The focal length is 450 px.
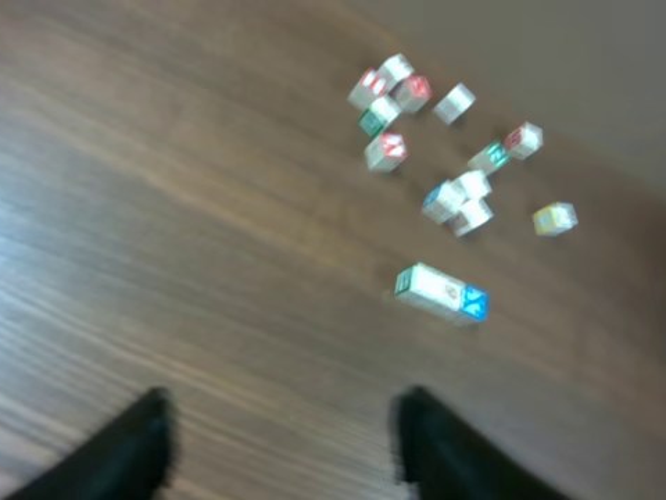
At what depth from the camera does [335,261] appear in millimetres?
456

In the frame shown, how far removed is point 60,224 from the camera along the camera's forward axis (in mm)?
350

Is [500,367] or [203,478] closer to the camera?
[203,478]

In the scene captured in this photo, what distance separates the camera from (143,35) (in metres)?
0.457

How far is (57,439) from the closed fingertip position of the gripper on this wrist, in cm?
29.3

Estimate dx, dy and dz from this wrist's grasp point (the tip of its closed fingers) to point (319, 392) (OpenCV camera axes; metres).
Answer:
(-0.003, 0.092, 0.305)

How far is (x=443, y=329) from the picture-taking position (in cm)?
48.7

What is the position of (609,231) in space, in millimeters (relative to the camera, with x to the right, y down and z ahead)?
(404, -27, 697)

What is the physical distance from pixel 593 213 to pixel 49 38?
0.728m

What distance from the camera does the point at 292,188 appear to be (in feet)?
1.528

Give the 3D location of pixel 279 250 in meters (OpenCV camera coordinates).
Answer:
(-0.052, 0.001, 0.432)

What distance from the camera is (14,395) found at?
296 millimetres

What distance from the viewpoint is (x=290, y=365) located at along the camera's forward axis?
0.396 m

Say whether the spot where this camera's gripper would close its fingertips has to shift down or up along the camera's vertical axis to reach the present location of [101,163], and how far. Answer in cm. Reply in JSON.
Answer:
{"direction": "up", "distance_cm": 11.2}

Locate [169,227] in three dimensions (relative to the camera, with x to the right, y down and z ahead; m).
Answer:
(-0.147, -0.020, 0.392)

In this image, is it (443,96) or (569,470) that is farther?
(443,96)

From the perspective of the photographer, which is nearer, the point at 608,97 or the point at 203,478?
the point at 203,478

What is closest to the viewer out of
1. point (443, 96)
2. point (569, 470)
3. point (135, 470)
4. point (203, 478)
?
point (135, 470)

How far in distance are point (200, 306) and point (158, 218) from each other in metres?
0.088

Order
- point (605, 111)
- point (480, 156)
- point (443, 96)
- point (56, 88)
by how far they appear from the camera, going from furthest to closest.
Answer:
point (605, 111)
point (443, 96)
point (480, 156)
point (56, 88)

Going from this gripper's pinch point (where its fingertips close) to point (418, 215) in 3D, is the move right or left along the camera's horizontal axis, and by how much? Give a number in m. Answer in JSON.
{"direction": "right", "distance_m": 0.106}

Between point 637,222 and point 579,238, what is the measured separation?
0.501ft

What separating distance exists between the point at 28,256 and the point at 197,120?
20.6cm

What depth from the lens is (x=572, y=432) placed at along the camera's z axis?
1.700ft

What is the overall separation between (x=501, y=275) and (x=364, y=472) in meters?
0.287

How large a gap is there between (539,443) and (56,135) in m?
0.564

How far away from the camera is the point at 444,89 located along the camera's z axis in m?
0.646
